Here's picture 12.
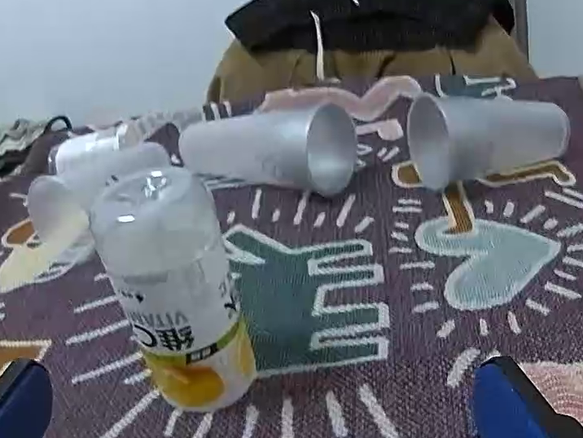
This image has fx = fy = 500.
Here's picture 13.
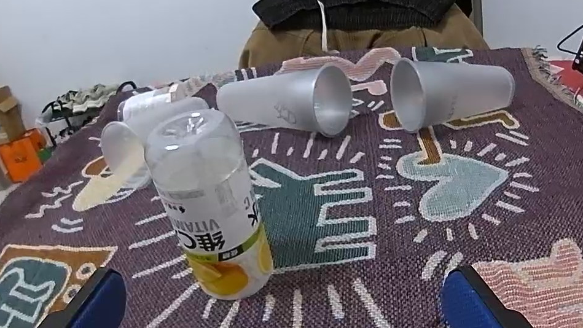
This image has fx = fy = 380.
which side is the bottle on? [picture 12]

left

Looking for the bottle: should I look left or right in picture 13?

left

